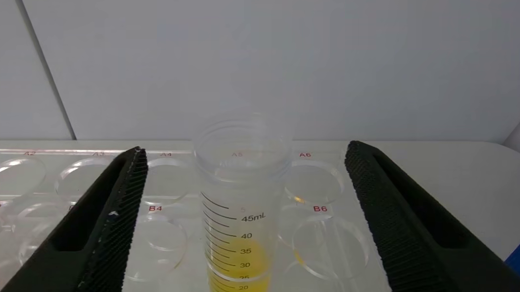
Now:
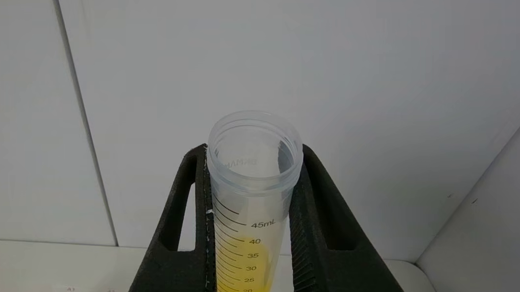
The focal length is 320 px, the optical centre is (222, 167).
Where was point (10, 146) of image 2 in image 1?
out of view
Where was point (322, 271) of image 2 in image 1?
on the gripper
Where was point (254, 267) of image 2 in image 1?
moved
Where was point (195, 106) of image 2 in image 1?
out of view
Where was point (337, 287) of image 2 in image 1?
on the gripper
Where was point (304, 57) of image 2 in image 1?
out of view
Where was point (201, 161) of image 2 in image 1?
on the gripper
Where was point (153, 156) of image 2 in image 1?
out of view
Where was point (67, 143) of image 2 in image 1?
out of view
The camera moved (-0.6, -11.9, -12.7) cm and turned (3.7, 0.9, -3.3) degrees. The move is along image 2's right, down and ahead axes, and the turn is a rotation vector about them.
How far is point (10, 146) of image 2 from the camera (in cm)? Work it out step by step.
Match in image 1: out of view, so can't triangulate
Estimated depth ≈ 31.6 cm
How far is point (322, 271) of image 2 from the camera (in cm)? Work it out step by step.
Match in image 1: it moves with the camera, so can't triangulate
Estimated depth ≈ 7.6 cm
